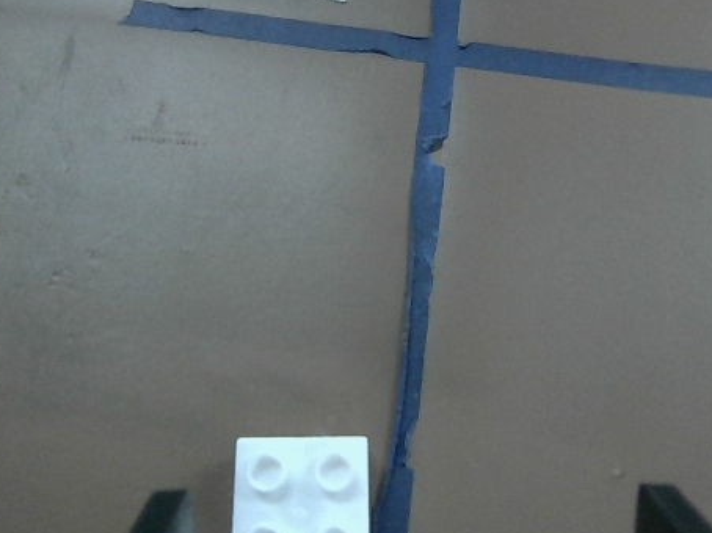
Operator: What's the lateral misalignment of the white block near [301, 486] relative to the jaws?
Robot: Looks like 0.024 m left.
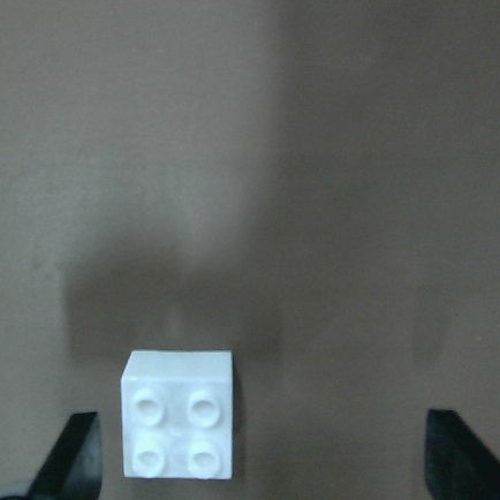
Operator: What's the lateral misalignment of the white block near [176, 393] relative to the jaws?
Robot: Looks like 0.026 m left.
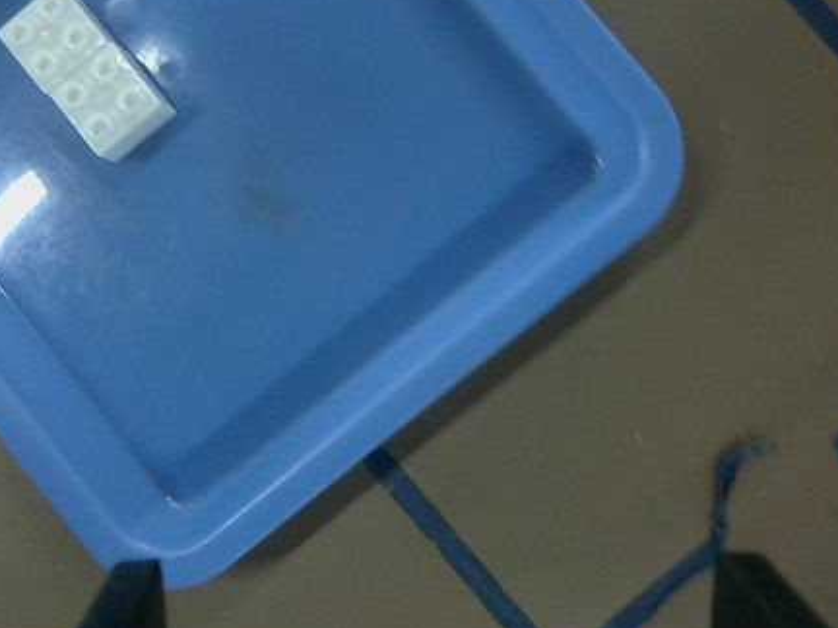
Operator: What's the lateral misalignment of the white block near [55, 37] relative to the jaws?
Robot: Looks like 0.131 m left.
